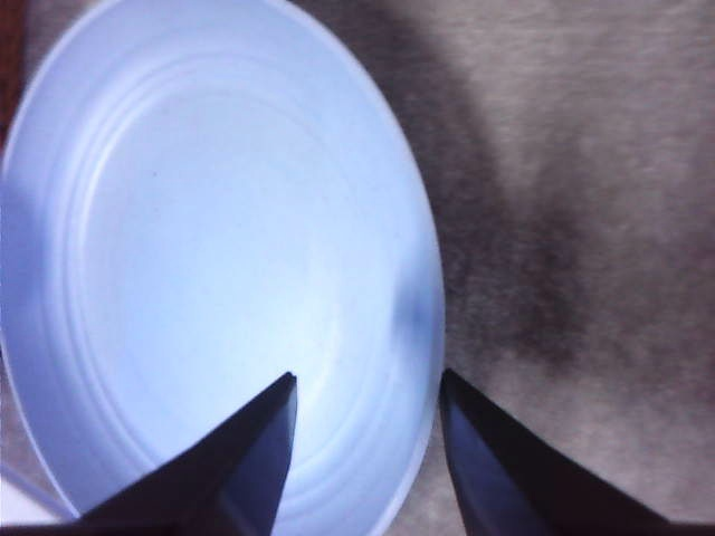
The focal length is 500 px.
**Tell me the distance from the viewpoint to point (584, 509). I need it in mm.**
I'd say 68 mm.

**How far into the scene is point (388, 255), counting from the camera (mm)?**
About 149 mm from the camera.

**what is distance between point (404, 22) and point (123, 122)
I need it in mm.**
The distance is about 116 mm.

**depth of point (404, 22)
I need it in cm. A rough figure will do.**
Somewhere near 15 cm.

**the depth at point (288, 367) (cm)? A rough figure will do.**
Maybe 17 cm.

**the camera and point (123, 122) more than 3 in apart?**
Yes

